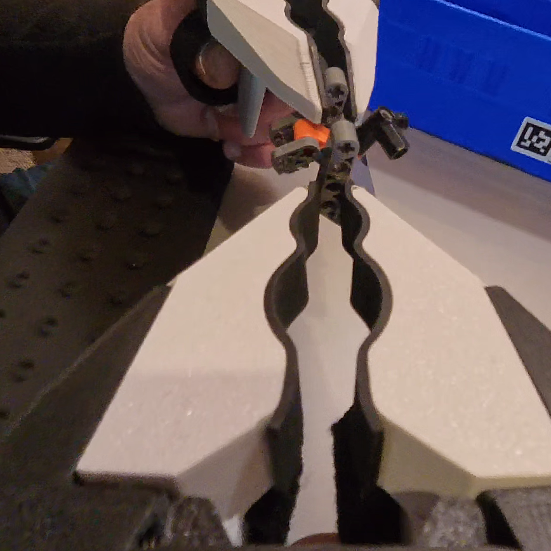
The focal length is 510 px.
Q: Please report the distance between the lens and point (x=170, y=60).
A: Roughly 240 millimeters.
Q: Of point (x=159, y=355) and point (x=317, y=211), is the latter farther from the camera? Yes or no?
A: Yes
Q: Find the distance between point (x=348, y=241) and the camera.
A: 124 millimeters or so.
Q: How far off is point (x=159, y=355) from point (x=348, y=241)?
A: Around 58 millimeters.
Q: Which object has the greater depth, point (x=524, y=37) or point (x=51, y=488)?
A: I'd go with point (x=524, y=37).
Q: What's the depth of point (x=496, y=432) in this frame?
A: The camera is 68 millimeters from point (x=496, y=432).
